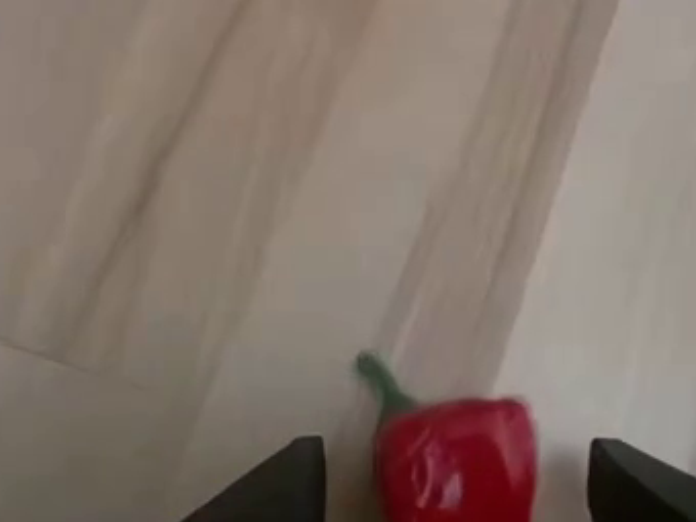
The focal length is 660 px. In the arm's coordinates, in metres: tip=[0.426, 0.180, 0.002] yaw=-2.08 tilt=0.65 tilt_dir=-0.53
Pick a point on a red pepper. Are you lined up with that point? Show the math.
Red pepper: pixel (455, 447)
Where the gripper would land if it went straight down: (459, 469)
Gap right in the picture ≈ -0.002 m
Gap up in the picture ≈ 0.001 m
Picture right, in the arm's axes = (cos(yaw), sin(yaw)) = (cos(-2.08), sin(-2.08)) = (-0.487, -0.873)
Picture up, in the arm's axes = (-sin(yaw), cos(yaw)) = (0.873, -0.487)
Move = gap right * picture right + gap up * picture up = -0.002 * (-0.487, -0.873) + 0.001 * (0.873, -0.487) = (0.002, 0.001) m
Target = tip + move = (0.426, 0.180) + (0.002, 0.001) = (0.428, 0.181) m
Distance to move = sqrt(0.002^2 + 0.001^2) = 0.002 m
Lined up (within 0.02 m)? 0.002 < 0.02, so yes
